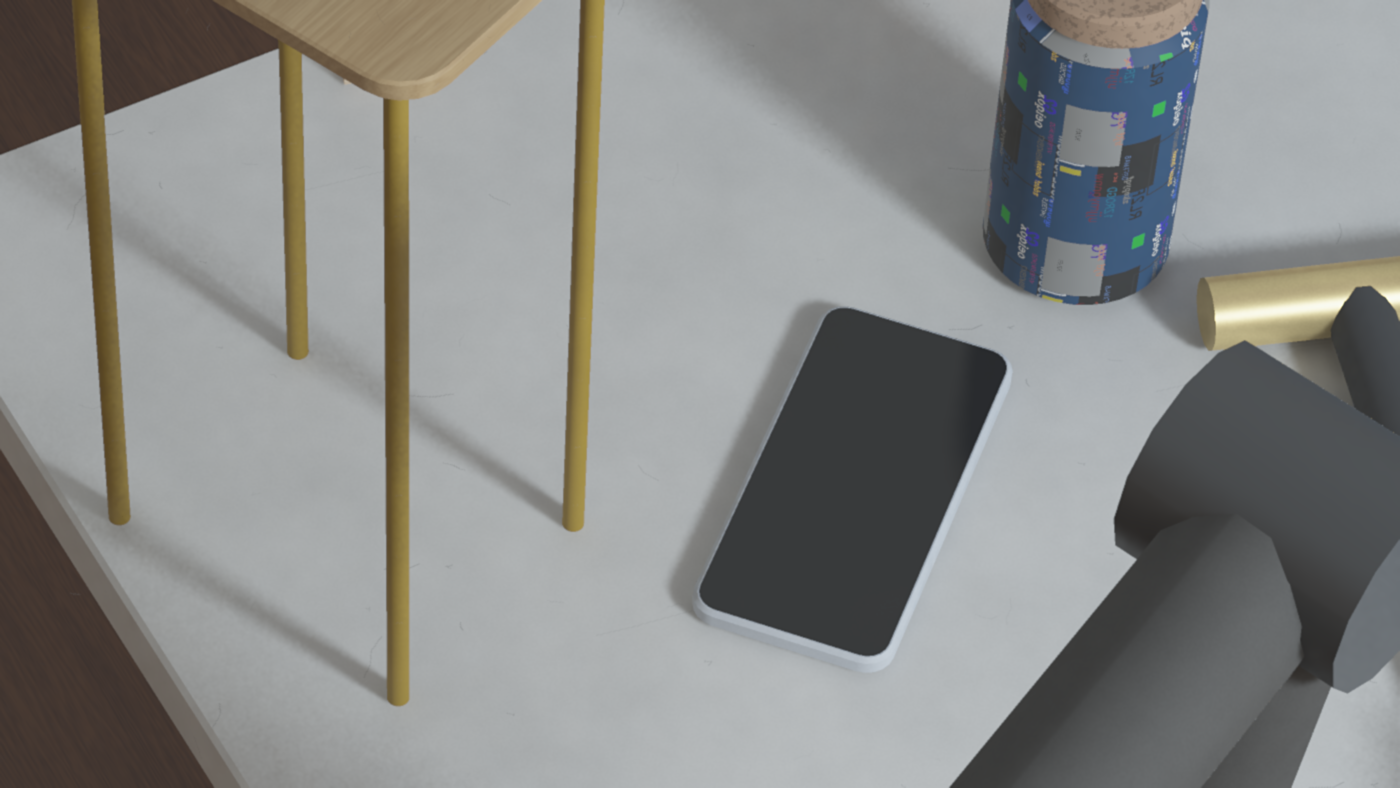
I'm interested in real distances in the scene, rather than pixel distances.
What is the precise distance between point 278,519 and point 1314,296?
37.7 cm

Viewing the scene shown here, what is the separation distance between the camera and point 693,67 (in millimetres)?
1993

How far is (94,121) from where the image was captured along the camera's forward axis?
168.5 cm

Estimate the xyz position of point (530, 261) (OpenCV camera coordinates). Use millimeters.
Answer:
(-61, -48, 1928)

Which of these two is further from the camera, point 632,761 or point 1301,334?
point 1301,334

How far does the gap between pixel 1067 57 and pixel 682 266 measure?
0.182 metres

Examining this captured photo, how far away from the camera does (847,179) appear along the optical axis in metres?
1.960

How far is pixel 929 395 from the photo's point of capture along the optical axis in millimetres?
1885

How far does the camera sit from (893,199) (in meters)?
1.955

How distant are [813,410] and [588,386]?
11.6 centimetres

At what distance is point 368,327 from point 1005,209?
9.11 inches

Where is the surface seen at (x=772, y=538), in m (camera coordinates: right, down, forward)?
(0.025, 0.050, 1.841)

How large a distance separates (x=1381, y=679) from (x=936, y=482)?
16.9cm

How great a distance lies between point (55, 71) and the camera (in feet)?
10.174

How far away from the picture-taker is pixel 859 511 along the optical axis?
1.850 meters

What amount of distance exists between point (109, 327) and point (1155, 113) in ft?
1.215

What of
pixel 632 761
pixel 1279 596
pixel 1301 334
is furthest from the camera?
pixel 1301 334

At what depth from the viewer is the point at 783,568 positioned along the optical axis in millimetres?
1833

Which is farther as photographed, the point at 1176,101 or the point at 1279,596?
the point at 1176,101

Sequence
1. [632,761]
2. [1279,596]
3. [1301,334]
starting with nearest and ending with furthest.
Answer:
[1279,596], [632,761], [1301,334]

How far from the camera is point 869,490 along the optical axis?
185.6 cm

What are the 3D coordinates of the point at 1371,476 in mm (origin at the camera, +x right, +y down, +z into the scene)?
(175, 21, 1389)
